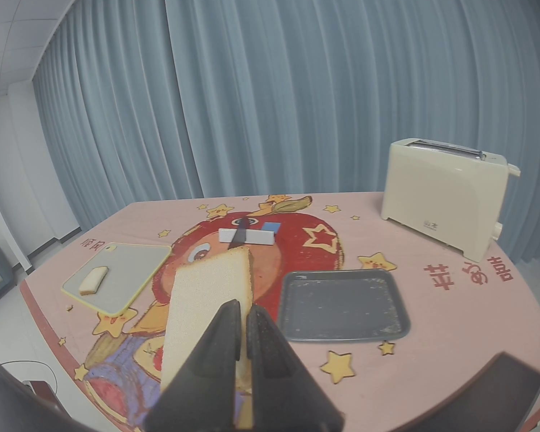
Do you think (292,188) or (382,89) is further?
(292,188)

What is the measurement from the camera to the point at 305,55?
0.696m

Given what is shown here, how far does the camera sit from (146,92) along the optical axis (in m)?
0.919

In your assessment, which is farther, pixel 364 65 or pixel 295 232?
pixel 364 65

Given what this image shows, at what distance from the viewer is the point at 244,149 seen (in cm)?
104.7

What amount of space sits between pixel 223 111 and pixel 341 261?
0.961 metres

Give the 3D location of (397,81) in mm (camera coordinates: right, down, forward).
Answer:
(609, -606, 663)

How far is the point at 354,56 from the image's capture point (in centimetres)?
65.8

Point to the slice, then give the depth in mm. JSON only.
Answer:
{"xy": [208, 299], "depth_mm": 93}

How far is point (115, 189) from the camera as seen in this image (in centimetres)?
147.9

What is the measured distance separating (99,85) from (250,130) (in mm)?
1400

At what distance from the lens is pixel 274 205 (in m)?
0.512

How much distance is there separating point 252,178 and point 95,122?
5.232 feet

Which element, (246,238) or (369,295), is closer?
(369,295)

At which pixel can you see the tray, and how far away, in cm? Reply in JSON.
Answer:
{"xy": [343, 304], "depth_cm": 22.4}

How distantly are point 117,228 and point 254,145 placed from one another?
778mm

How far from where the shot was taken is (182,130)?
1.009 m

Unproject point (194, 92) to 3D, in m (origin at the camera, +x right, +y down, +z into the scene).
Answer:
(-0.412, -0.706, 0.884)

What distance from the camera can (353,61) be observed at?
0.673 meters
